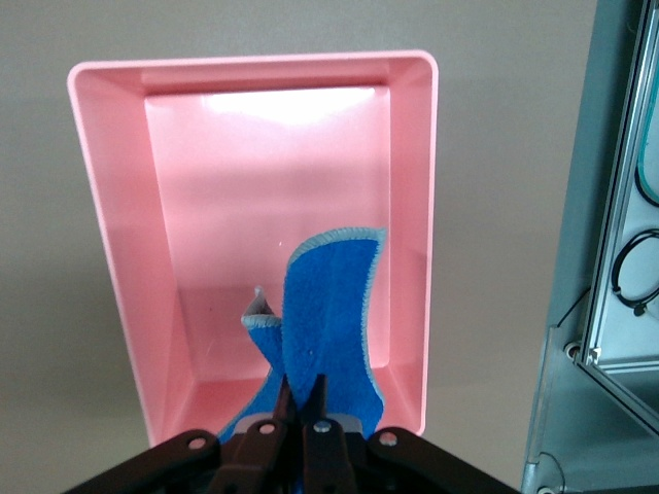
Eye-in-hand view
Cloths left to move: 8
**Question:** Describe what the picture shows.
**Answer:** A black gripper holds a blue cloth over an otherwise empty pink bin on a grey surface, with a metal-framed structure and cables at the right.

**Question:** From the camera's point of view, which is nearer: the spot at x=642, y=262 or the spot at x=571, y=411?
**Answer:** spot at x=642, y=262

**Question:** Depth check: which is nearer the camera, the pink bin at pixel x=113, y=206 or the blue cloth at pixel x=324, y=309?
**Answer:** blue cloth

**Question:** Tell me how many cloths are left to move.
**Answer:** There are 8 cloths left to move.

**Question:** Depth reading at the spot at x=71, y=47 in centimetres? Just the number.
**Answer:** 33

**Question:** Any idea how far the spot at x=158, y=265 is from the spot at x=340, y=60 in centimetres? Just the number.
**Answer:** 24

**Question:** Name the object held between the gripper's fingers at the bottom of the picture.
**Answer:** a blue cloth

